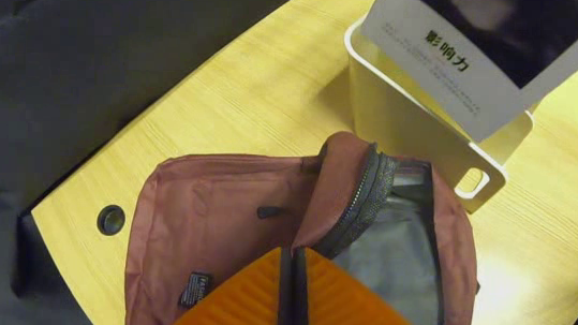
* **distant one of the open schoolbag at [218, 221], the tabletop at [262, 91]:** The tabletop
* **proximity winner the spot at [52, 0] vs the spot at [65, 126]:** The spot at [52, 0]
* **point-to-point distance the spot at [564, 149]–the open schoolbag at [218, 221]:** 543 millimetres
* **Euclidean distance the spot at [0, 121] to the tabletop at [262, 91]:** 421 millimetres
* **deeper of the spot at [0, 121] and the spot at [564, 149]:** The spot at [564, 149]
* **viewer distance to the spot at [73, 229]:** 493 millimetres
* **the spot at [505, 318] camera distance:** 349 millimetres
